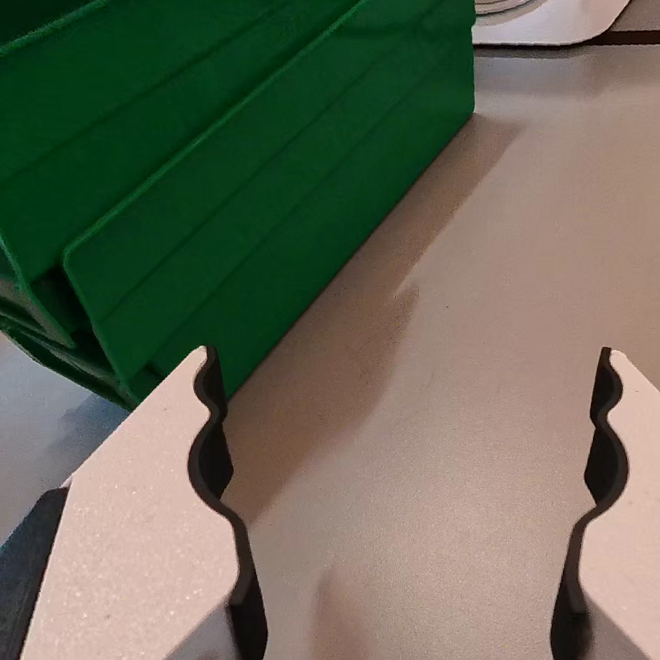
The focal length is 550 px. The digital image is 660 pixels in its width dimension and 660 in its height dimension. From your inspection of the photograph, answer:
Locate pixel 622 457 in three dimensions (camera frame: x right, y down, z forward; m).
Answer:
(0.049, 0.022, 0.084)

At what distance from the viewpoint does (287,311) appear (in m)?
0.275

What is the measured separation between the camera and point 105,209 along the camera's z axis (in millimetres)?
191

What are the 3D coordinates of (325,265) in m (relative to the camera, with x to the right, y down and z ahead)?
(0.001, -0.029, 0.288)

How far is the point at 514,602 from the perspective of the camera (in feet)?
0.523

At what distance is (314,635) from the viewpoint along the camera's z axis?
17.5 centimetres

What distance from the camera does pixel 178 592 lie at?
70 millimetres

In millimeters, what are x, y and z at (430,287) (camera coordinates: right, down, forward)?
(52, -18, 272)

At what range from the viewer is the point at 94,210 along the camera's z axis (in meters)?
0.188

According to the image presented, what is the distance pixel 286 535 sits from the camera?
0.670ft

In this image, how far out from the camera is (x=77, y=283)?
0.185m

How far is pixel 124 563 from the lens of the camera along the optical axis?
0.075 meters
